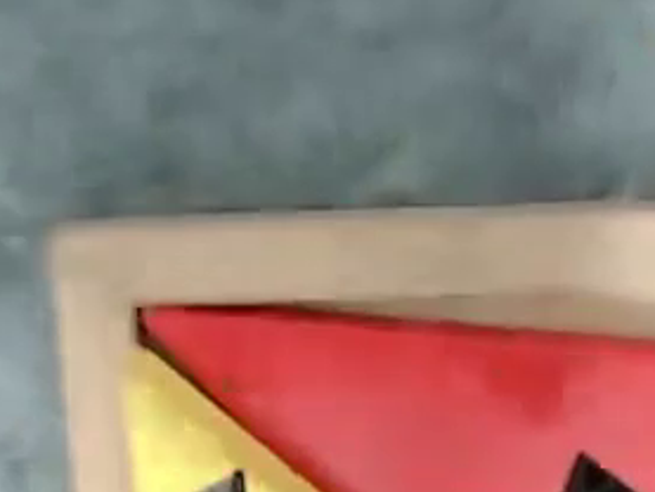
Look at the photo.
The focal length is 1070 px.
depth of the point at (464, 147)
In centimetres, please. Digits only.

13.9

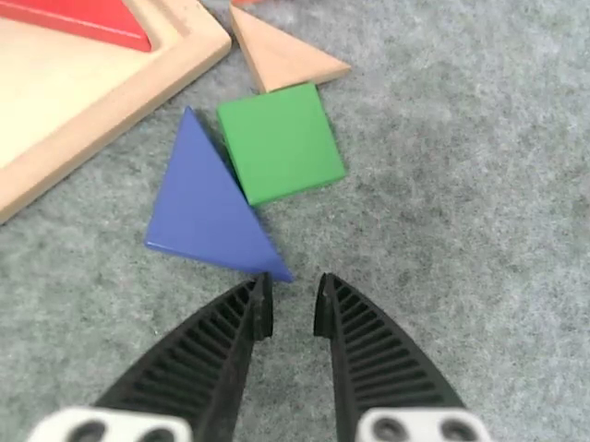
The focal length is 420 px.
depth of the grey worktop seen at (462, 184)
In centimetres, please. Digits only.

16.6

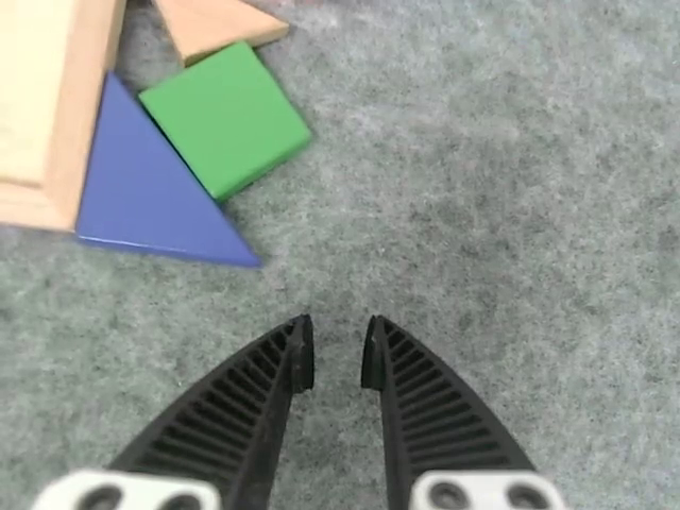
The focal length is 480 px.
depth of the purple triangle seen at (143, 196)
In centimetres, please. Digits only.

12.8

